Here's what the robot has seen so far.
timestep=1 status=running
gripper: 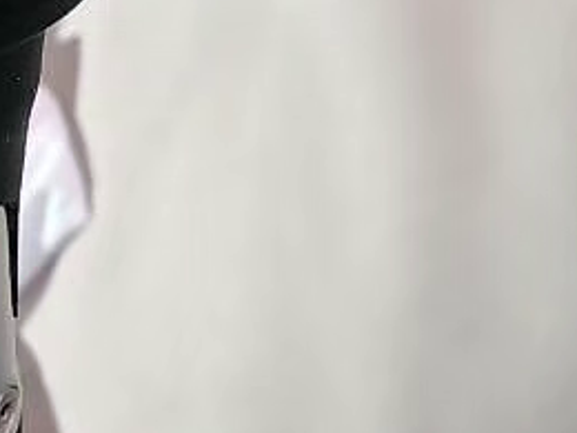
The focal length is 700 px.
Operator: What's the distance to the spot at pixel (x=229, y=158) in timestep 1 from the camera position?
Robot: approx. 0.293 meters
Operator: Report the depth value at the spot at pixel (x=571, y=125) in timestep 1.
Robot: approx. 0.243 meters
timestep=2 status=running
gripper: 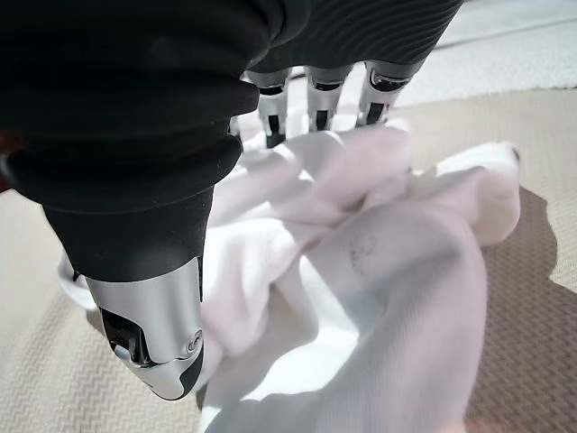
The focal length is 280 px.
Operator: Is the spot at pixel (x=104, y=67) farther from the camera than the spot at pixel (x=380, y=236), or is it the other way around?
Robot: the spot at pixel (x=380, y=236)
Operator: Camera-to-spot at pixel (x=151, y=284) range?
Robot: approx. 0.065 meters
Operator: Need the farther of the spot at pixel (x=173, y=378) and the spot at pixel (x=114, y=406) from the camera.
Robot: the spot at pixel (x=114, y=406)
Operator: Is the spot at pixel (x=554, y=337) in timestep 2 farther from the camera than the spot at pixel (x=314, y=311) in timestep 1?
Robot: no
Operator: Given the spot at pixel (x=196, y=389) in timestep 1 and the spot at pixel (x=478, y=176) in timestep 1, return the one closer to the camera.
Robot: the spot at pixel (x=478, y=176) in timestep 1
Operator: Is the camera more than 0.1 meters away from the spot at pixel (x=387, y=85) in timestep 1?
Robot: yes
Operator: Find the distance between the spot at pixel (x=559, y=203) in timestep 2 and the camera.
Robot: approx. 0.152 meters
